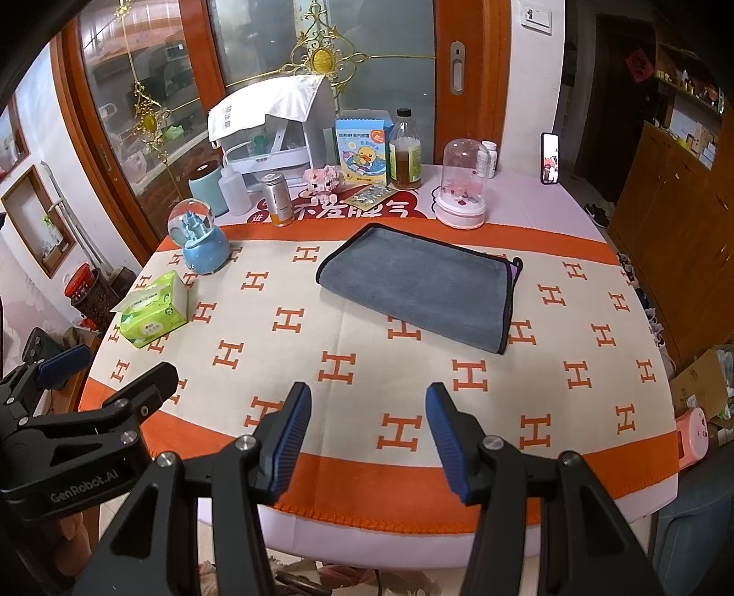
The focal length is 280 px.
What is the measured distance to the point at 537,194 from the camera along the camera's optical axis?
2.005ft

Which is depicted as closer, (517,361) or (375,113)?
(517,361)

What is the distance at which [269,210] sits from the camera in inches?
21.37

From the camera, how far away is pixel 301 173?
65.4 centimetres

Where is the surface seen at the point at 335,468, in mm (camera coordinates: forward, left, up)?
(288, 37, -176)

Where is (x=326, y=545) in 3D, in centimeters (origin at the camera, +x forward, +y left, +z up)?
(23.1, 4.5, -25.6)

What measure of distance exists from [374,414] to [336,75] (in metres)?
0.803

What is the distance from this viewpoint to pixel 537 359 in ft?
1.128

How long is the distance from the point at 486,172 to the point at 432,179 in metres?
0.240

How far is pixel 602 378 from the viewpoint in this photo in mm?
309

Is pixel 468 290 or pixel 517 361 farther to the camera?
pixel 468 290

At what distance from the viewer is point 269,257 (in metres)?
0.513

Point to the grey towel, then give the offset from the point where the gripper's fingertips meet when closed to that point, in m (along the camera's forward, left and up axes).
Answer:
[420, 287], offset (0.294, -0.080, 0.079)

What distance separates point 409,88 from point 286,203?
494mm

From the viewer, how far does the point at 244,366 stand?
37.6 centimetres

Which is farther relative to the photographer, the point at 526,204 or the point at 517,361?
the point at 526,204

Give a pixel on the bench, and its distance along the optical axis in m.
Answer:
(367, 523), 0.246 m

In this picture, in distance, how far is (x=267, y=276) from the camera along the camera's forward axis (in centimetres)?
48.0

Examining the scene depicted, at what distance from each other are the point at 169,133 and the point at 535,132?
123.8 cm
